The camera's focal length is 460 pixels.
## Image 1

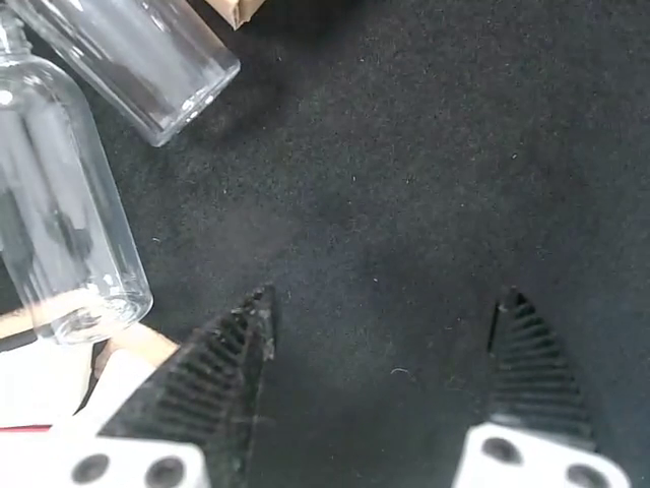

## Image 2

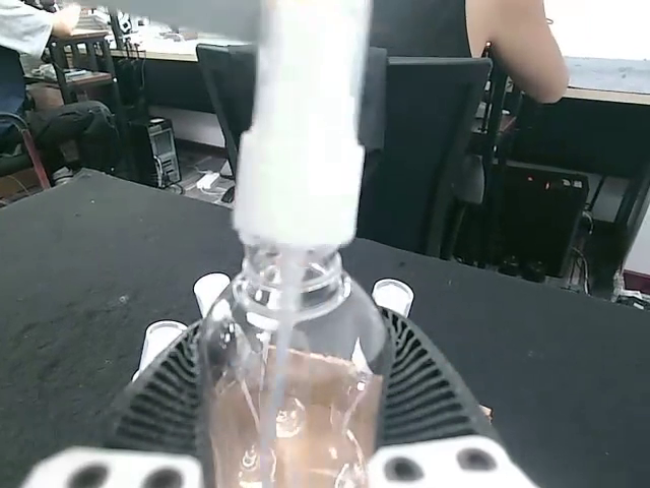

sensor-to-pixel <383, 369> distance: 104 mm
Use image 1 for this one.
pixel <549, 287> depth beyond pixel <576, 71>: 32 mm
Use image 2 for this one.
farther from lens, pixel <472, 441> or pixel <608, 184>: Pixel <608, 184>
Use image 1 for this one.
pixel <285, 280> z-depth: 206 mm
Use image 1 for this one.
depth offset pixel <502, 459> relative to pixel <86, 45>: -63 mm
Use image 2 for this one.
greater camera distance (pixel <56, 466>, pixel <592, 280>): Pixel <592, 280>
